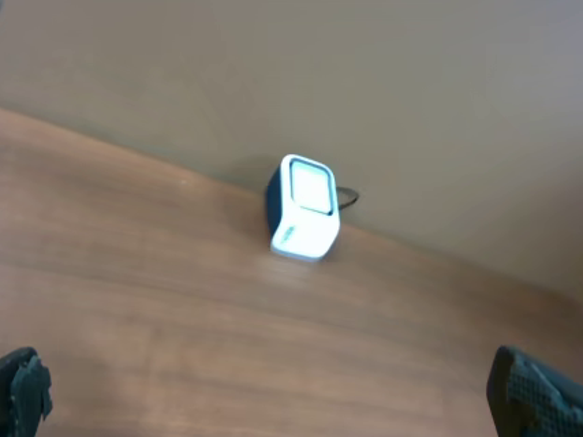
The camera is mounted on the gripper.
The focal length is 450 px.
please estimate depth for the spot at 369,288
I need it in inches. 25.5 in
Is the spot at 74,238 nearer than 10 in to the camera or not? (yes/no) no
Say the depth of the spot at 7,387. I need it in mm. 79 mm
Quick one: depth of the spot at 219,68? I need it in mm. 578 mm
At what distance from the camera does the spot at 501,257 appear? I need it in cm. 89.7 cm
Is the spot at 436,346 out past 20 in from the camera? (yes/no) yes
